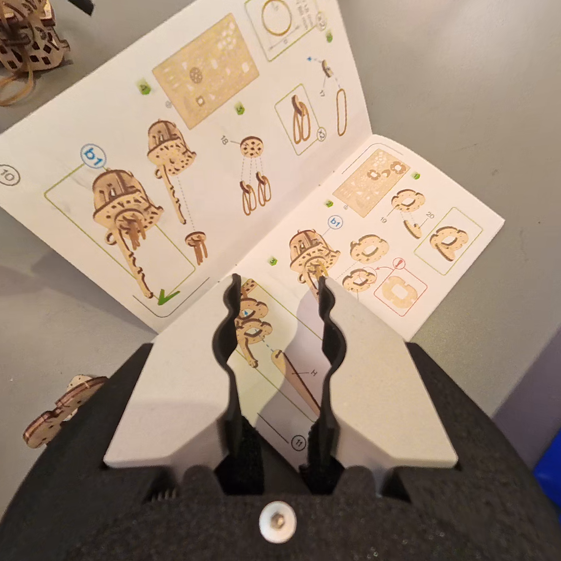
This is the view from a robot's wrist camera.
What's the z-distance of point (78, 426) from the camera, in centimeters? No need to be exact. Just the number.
7
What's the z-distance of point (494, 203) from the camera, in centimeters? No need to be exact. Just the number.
17
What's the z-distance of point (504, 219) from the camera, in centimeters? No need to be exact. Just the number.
17
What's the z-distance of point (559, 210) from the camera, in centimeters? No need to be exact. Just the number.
17
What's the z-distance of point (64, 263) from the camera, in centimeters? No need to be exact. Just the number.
16
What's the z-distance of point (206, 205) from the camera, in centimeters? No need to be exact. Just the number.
14
